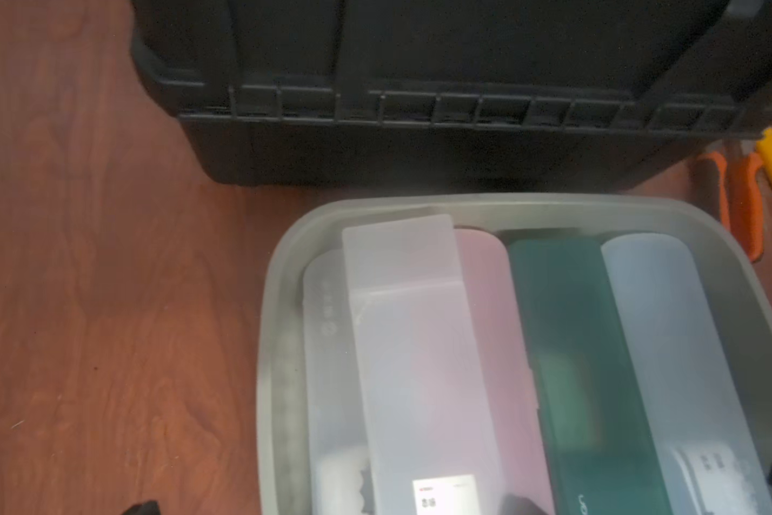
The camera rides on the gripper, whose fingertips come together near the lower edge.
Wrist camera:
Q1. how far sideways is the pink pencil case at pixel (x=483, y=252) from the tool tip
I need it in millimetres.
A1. Approximately 111 millimetres to the right.

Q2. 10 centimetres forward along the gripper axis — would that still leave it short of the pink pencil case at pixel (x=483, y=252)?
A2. yes

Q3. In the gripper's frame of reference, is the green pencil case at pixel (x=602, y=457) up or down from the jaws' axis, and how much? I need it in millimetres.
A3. Shift 99 millimetres down.

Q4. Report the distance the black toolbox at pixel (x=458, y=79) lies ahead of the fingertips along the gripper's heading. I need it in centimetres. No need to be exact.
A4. Close to 18 centimetres.

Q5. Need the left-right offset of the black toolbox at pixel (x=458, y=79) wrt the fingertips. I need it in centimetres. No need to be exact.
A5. It's 7 centimetres to the right.

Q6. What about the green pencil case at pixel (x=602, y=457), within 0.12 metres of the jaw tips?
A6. no

